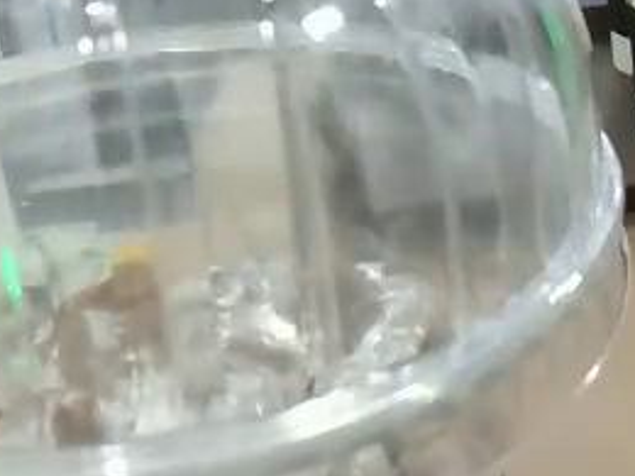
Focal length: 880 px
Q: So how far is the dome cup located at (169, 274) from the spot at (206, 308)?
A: Around 0.5 cm.
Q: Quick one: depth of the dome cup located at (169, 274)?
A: Around 7.9 cm.
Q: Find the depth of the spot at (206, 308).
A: Around 7.8 cm.
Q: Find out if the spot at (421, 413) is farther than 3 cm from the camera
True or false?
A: True.
